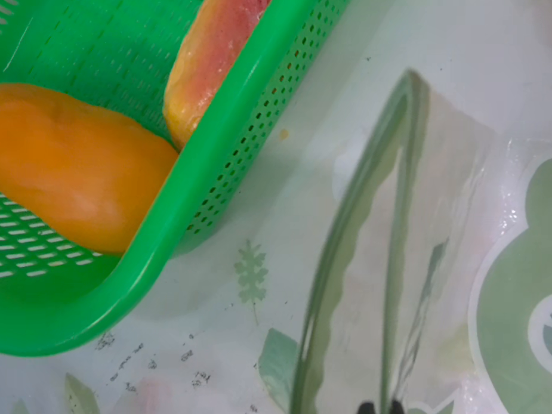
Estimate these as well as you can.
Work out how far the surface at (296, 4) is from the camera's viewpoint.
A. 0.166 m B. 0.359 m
A
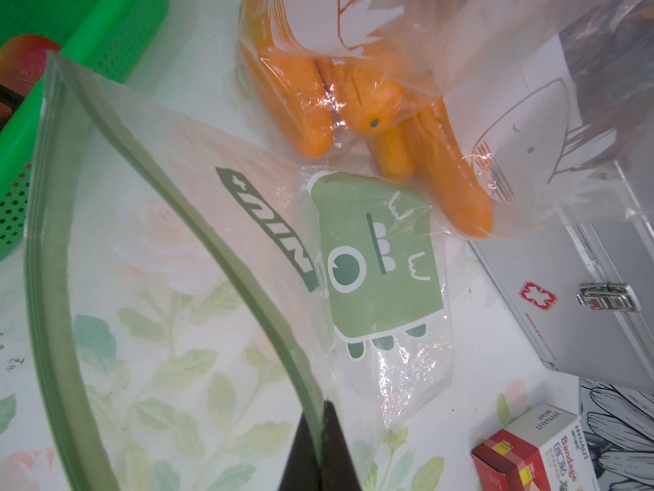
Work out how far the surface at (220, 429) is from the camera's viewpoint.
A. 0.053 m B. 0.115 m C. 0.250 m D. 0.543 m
C
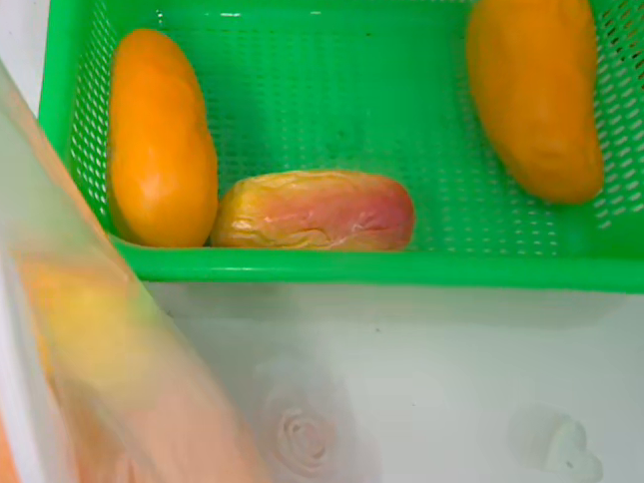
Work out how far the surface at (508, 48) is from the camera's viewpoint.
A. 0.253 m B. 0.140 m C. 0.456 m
C
